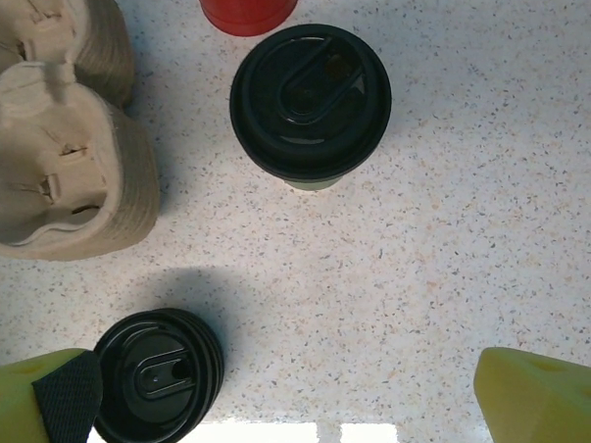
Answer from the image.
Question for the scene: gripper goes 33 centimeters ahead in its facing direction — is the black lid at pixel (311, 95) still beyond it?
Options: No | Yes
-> No
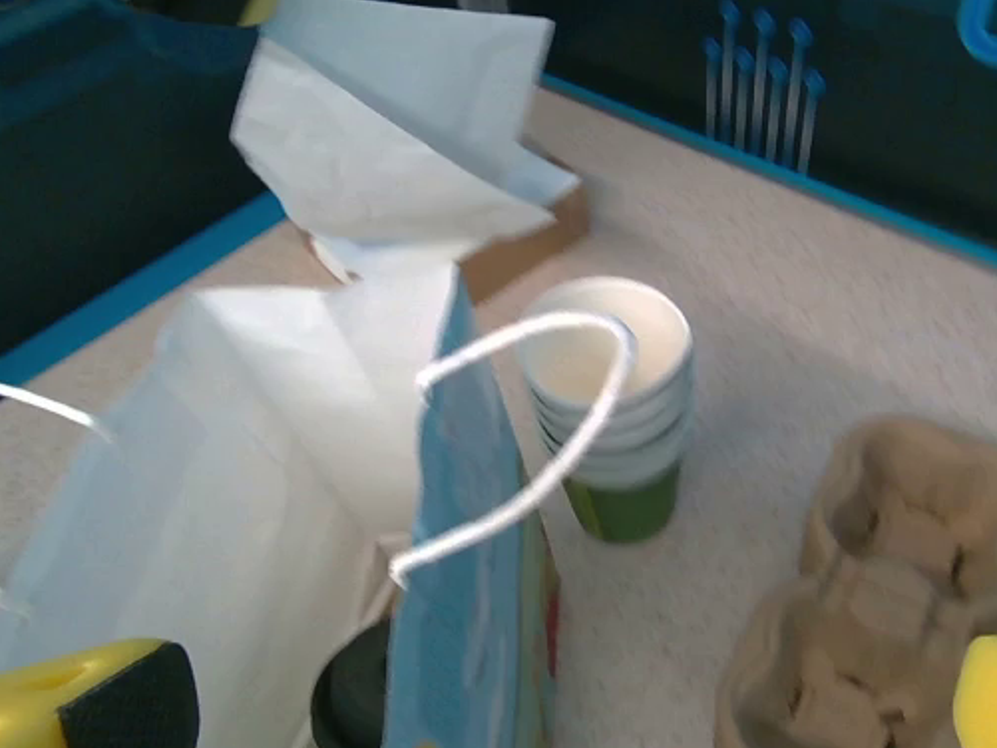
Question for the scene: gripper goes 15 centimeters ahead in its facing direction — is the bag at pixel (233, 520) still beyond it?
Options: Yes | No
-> Yes
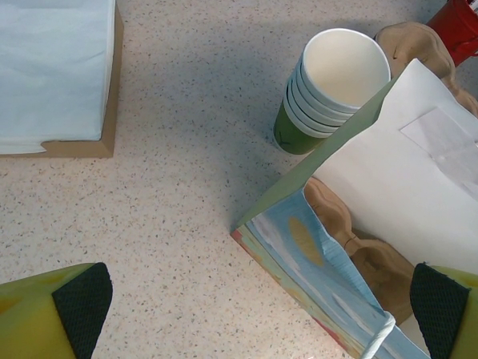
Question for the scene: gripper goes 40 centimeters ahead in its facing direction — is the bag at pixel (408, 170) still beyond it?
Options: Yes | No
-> No
